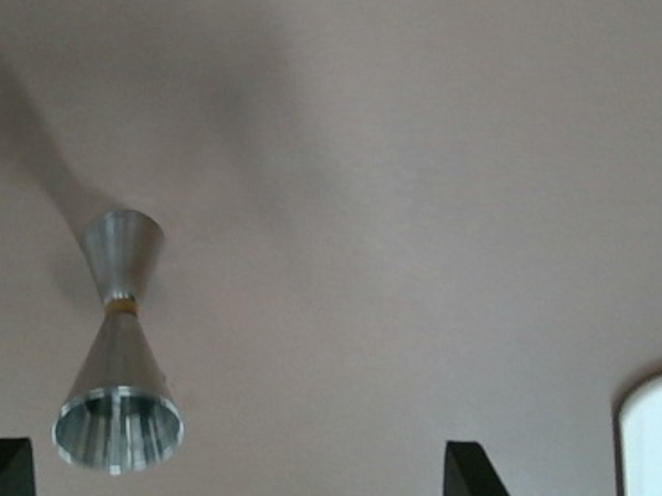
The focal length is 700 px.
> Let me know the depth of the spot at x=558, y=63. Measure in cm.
33.7
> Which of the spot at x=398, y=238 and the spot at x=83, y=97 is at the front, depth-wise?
spot at x=83, y=97
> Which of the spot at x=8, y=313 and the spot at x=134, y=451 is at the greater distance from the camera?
spot at x=8, y=313
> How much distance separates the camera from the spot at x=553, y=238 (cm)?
40.7
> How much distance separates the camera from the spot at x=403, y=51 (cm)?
31.4
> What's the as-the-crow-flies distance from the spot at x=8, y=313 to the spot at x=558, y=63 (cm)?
30.3
